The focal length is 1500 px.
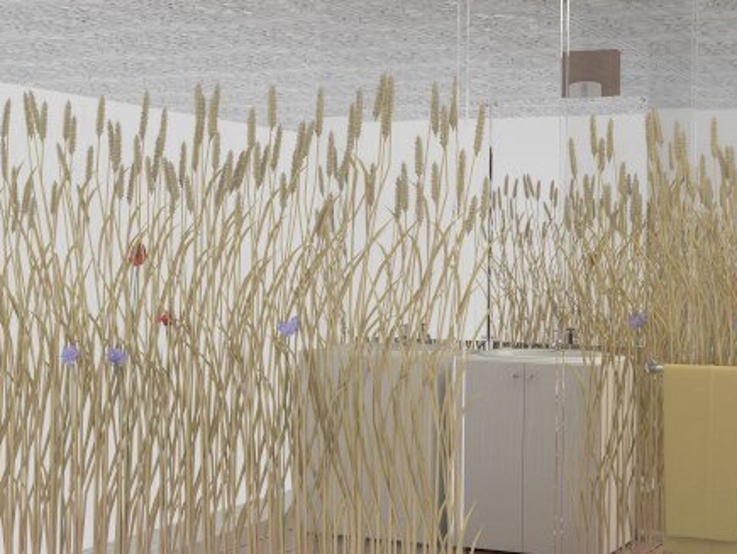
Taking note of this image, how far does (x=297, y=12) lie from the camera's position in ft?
14.3

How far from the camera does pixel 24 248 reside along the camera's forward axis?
477 cm

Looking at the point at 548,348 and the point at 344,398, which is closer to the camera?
the point at 344,398

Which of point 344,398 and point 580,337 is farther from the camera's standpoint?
point 580,337

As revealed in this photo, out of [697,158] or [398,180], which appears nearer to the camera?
[398,180]

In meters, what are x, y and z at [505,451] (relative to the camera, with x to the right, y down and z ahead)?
(0.56, 0.71, 6.14)

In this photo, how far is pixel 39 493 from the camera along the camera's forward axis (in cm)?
475

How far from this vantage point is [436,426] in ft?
13.7

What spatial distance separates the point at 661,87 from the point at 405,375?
1607 mm

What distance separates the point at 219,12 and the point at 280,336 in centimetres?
98

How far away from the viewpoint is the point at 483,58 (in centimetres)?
677

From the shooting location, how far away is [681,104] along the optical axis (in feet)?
16.8

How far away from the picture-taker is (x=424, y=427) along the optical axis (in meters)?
4.19

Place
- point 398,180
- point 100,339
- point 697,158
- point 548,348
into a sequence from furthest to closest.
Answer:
1. point 548,348
2. point 697,158
3. point 100,339
4. point 398,180

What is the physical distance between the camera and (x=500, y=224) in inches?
265

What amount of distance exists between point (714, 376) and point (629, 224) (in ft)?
1.99

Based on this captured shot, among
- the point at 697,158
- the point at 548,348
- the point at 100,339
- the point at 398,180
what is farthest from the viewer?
the point at 548,348

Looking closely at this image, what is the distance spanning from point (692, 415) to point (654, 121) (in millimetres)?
1016

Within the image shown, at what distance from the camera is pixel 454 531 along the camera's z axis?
423cm

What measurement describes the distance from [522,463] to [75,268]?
224 centimetres

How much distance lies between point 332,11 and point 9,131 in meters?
1.19

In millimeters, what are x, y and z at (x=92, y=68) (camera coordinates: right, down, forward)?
(-857, -647, 4651)

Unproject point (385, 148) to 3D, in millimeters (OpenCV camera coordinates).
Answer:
(48, -363, 4234)
